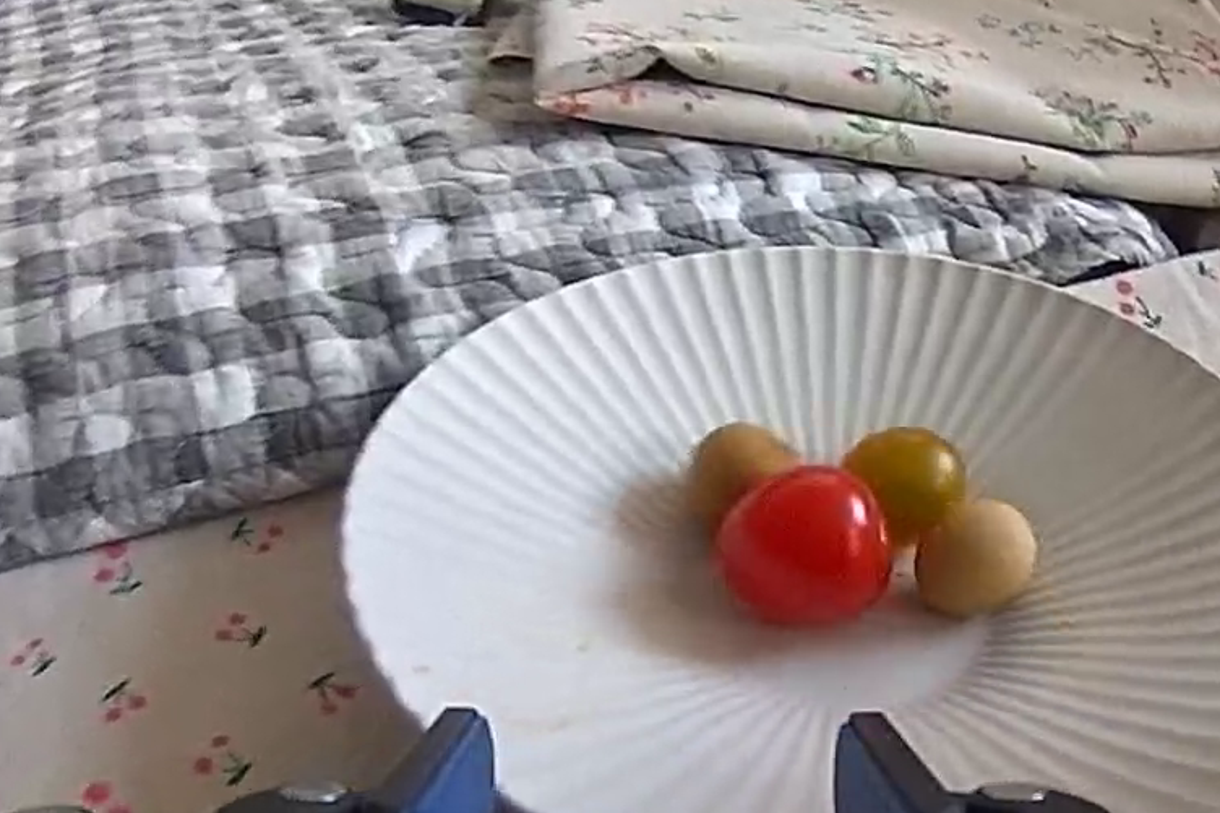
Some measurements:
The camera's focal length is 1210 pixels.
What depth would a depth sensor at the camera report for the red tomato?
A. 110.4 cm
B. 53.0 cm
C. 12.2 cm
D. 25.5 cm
D
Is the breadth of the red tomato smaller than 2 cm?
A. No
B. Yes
A
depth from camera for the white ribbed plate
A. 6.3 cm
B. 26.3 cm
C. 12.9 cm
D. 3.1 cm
B
